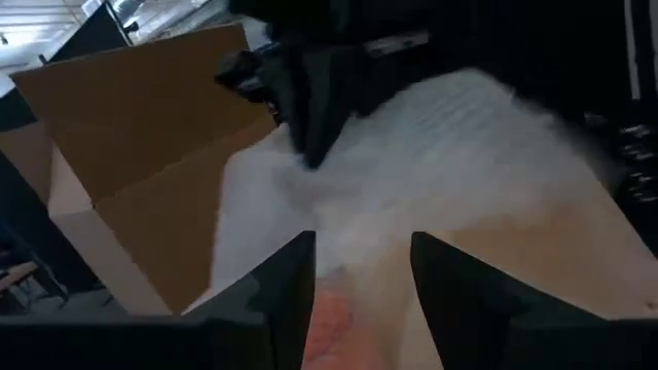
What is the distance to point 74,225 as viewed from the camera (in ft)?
1.346

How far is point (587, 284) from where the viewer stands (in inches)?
13.23

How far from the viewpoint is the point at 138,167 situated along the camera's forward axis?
0.348 metres

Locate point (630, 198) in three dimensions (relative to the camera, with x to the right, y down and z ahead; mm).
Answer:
(380, 13, 419)

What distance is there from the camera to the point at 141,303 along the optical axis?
1.435 ft

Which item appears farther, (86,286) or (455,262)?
(86,286)

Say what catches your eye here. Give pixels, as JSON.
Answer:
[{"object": "wrap", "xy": [432, 154]}]

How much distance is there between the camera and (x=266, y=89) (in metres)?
0.297

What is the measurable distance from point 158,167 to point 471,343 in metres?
0.371

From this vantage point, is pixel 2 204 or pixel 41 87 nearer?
pixel 41 87

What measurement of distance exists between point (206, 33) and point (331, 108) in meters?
0.260

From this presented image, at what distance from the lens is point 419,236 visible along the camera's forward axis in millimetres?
102

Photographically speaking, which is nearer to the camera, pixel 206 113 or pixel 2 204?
pixel 206 113

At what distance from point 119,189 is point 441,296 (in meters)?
0.352

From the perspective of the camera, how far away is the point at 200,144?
0.400 meters

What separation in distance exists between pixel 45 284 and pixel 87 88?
12.661 ft

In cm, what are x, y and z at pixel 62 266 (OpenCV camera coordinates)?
(-248.6, 72.2, 303.5)

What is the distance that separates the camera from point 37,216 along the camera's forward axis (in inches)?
111.35
